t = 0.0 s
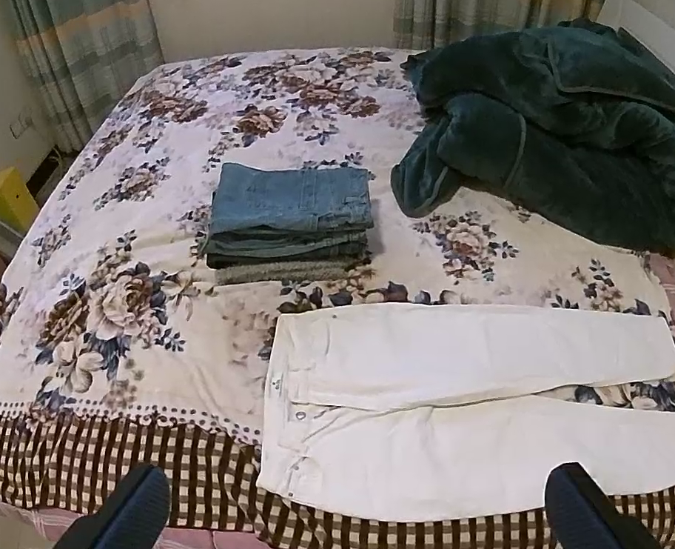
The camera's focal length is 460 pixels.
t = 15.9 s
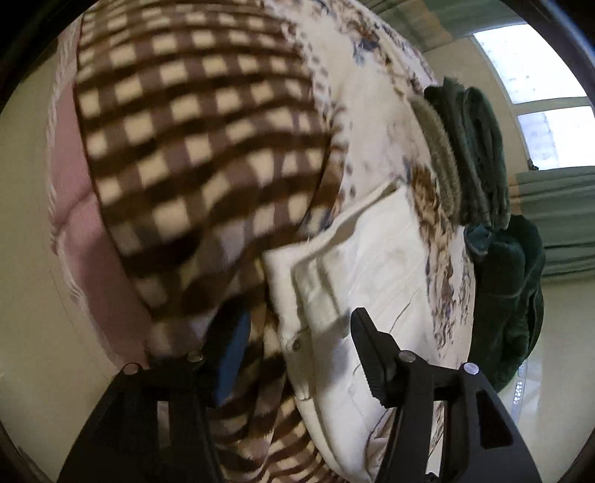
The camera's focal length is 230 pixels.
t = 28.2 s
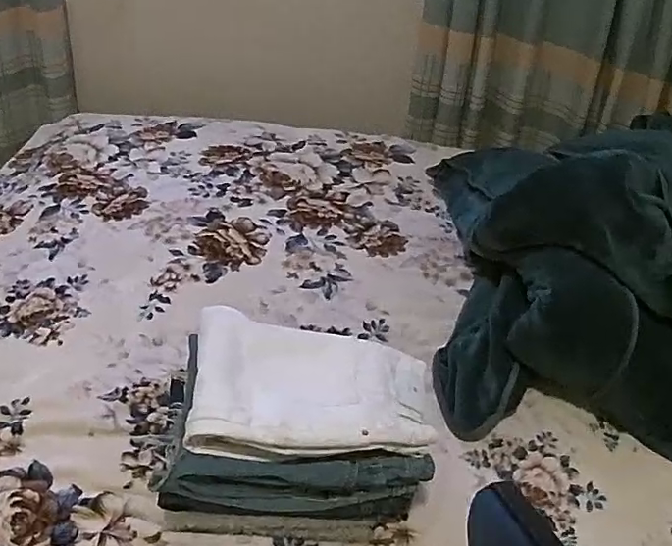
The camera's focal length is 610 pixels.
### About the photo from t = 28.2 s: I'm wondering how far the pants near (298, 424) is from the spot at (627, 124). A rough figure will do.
160 cm.

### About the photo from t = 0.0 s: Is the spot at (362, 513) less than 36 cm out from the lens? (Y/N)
N.

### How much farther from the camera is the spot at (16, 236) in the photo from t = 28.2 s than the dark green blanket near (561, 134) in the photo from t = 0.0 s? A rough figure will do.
20 cm.

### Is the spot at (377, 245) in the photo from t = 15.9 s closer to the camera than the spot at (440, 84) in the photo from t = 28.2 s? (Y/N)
Y.

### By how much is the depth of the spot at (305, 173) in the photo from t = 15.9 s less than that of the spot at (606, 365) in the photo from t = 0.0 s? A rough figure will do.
61 cm.

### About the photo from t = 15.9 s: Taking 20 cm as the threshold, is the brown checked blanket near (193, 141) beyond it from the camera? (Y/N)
N.

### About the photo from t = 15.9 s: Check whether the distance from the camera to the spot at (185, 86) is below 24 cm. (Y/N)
Y.

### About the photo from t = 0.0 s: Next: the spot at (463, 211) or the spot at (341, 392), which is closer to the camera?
The spot at (341, 392).

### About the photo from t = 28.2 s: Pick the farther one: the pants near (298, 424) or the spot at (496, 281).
The spot at (496, 281).

